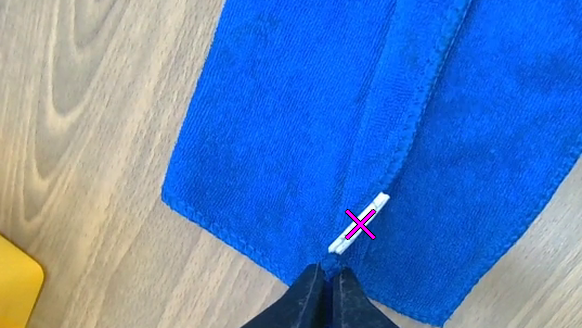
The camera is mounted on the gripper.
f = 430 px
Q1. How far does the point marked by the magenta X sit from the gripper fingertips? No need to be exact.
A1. 24 mm

